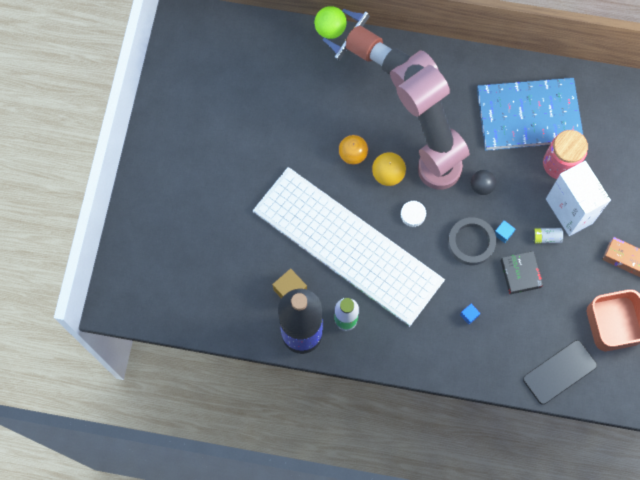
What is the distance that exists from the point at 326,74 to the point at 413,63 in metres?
0.263

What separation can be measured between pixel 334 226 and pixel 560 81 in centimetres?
62.7

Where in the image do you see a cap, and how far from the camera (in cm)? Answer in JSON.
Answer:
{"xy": [413, 214], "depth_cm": 256.6}

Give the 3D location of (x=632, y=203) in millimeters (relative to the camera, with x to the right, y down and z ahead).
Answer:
(703, -82, 2593)

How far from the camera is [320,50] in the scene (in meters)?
2.700

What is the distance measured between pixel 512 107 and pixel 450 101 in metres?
0.142

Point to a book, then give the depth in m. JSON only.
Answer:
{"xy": [527, 112], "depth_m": 2.634}

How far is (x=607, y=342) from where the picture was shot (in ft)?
8.203

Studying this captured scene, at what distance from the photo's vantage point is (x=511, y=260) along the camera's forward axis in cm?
252.8

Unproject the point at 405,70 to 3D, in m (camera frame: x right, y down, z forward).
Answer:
(0.185, -0.366, 2.493)

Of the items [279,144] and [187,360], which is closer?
[279,144]

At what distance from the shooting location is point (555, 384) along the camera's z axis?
2470 millimetres

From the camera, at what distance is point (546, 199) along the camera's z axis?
2.592 m

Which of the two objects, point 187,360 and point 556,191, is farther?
point 187,360

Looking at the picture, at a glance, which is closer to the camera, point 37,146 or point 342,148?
point 342,148

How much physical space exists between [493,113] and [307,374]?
0.912 m

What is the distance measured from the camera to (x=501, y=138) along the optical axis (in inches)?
103.00

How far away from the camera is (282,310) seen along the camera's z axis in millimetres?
2269

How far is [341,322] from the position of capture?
2.442 meters
